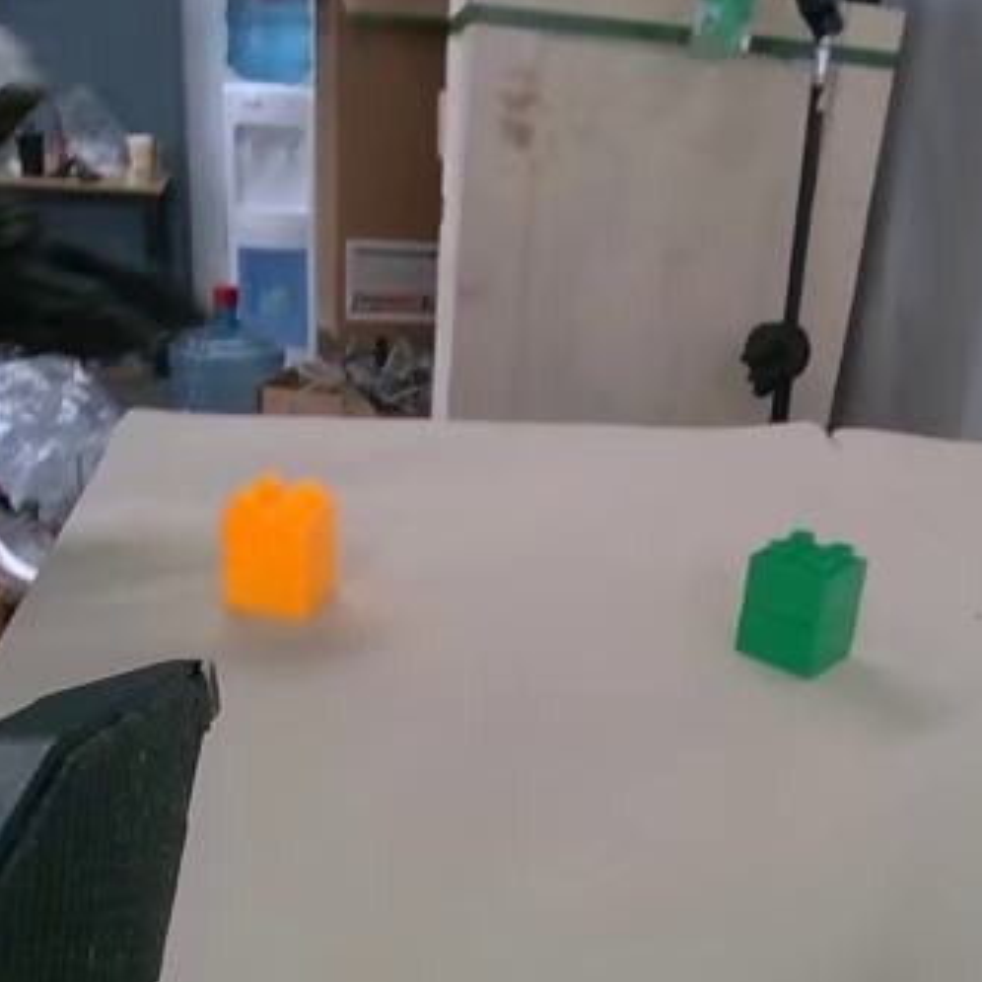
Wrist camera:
The orange-yellow cube near (x=276, y=530) measures 3.8 cm across.
For the green cube near (x=803, y=581), the width is 3.8 cm.
